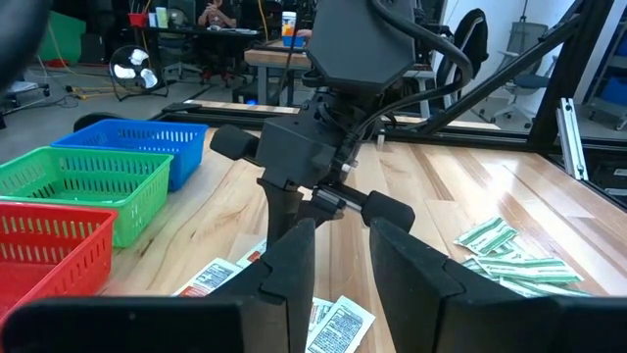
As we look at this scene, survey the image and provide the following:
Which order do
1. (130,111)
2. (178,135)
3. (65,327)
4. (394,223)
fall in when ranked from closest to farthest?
(65,327), (394,223), (178,135), (130,111)

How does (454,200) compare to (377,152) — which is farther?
(377,152)

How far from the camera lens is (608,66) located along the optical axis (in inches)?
132.53

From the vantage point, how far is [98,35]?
13.988 feet

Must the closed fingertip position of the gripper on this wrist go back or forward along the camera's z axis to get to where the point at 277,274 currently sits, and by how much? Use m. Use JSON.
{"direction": "back", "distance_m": 0.043}

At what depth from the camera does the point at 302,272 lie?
0.237ft

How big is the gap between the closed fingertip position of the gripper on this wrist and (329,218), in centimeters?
13.9

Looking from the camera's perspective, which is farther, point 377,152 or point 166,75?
point 166,75

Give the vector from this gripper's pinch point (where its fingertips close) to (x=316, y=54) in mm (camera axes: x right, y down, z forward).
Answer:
(-9, -95, 82)

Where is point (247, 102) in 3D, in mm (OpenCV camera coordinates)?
(-517, -582, 2404)

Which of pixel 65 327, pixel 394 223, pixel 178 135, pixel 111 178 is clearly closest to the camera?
pixel 65 327

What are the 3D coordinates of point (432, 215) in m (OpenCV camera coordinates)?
(0.142, 0.044, 0.385)

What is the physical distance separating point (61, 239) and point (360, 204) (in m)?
0.25

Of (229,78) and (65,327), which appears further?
(229,78)

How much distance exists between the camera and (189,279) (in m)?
0.27

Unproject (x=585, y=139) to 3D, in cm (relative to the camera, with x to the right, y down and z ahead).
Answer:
(52.9, -7.7, 61.5)

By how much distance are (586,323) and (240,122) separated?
0.62 metres

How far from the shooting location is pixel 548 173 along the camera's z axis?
20.46 inches

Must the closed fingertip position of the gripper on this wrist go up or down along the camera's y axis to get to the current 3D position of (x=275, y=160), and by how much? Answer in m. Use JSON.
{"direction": "up", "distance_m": 0.032}

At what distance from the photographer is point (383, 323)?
24.3cm

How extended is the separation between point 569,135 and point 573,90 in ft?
0.26

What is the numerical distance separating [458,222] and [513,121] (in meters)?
3.63

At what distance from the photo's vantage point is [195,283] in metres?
0.27

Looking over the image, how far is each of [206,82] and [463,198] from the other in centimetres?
390.8

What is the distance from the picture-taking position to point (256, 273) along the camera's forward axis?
2.64 inches

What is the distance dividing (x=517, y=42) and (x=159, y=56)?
12.762 feet

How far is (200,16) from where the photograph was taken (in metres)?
3.52
